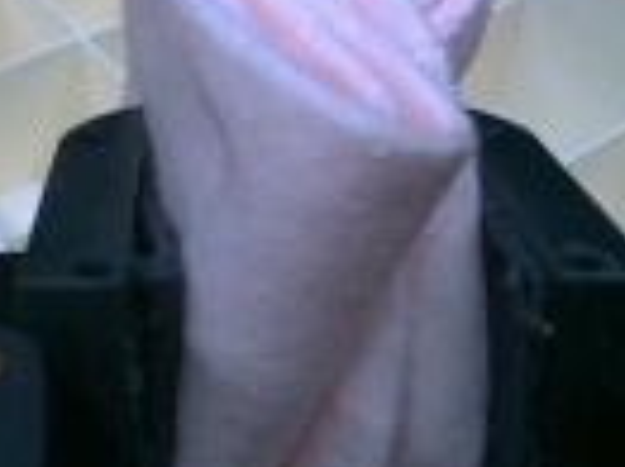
Give the 3D distance separating pixel (331,11) and the cloth at (312,140).

12 mm

What's the distance from my viewpoint to the cloth at (312,140)?

70 mm

Quick one: depth of pixel (336,102)?

69 mm

How far back from the lens is pixel (469,216)?

86 mm

What depth does the camera see pixel (288,397) at?

78 mm

